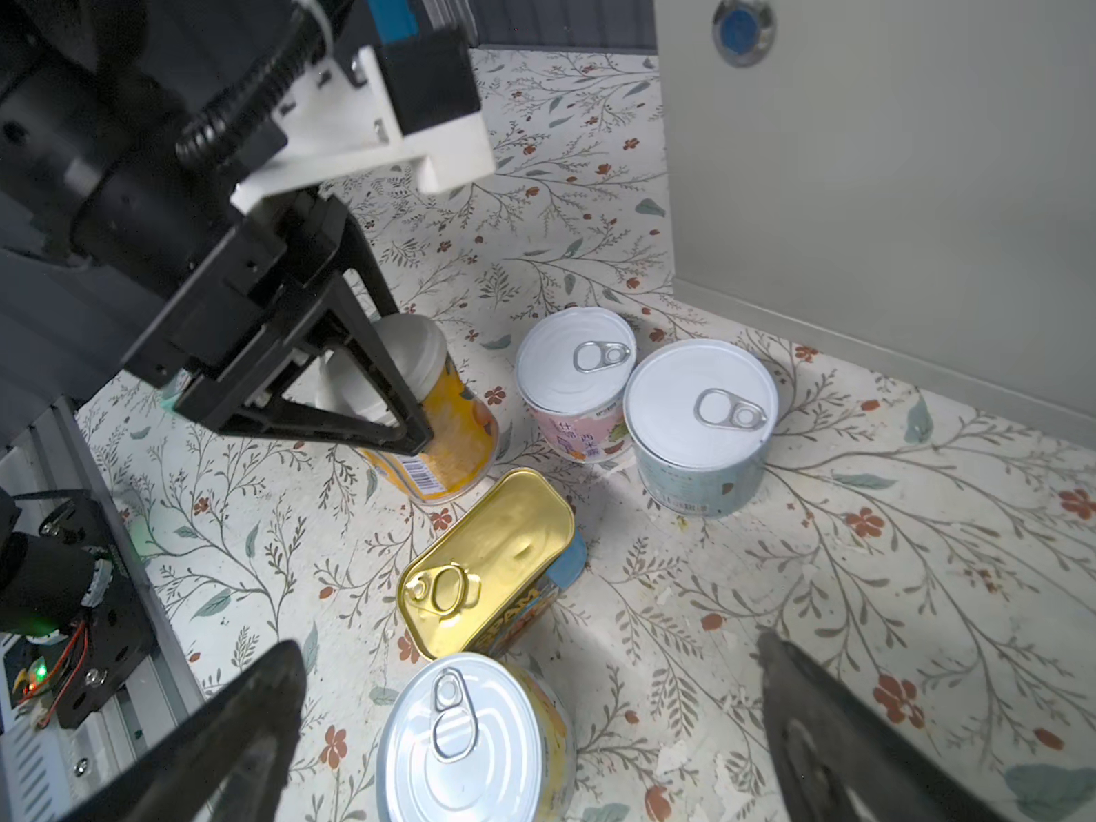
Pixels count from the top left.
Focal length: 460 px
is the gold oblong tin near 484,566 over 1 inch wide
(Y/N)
Y
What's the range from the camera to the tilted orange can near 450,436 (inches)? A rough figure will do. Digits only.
9
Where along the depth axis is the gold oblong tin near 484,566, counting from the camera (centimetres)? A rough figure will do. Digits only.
24
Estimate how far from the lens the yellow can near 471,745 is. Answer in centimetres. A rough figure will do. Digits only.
19
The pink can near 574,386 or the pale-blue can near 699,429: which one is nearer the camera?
pale-blue can
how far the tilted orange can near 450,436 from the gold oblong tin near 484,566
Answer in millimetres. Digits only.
70
